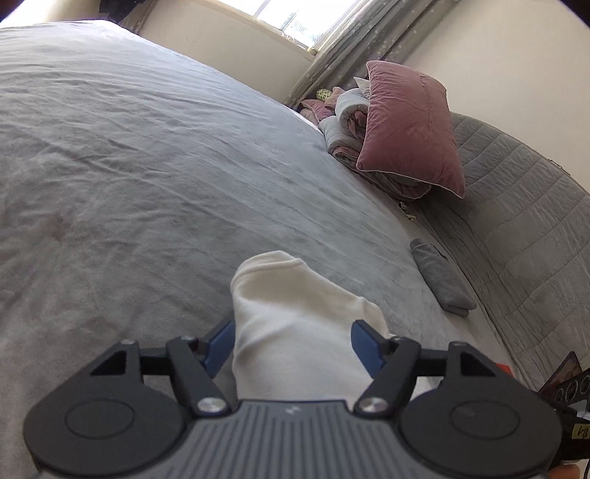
Q: how much farther is the folded white garment at column 288, row 294 compared to pixel column 67, row 352
In meters, please.
A: 0.092 m.
Q: I'd like the distance from the camera to the grey bed sheet at column 147, row 147. In meters, please.
A: The grey bed sheet at column 147, row 147 sits about 0.287 m away.
Q: How much distance separates the camera from the quilted grey headboard at column 517, row 221? In meters, please.
A: It's roughly 0.742 m from the lens.
Q: Compute the norm of the vector from the pink pillow at column 409, row 125 to the folded grey cloth at column 440, row 280. In meters, please.
A: That's roughly 0.573 m.
